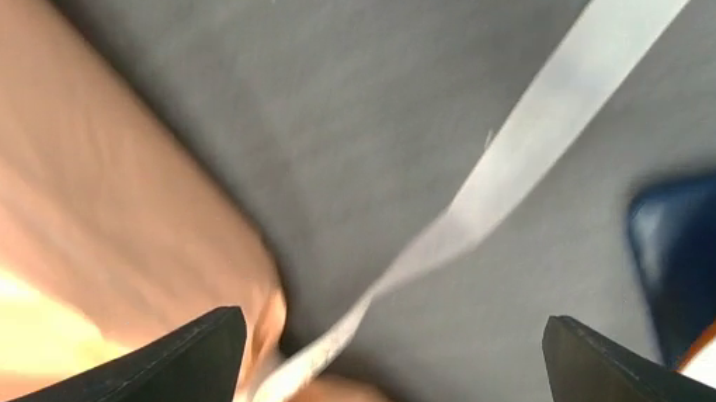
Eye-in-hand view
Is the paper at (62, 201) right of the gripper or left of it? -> left
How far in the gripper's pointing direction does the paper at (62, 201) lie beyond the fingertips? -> 0.073 meters
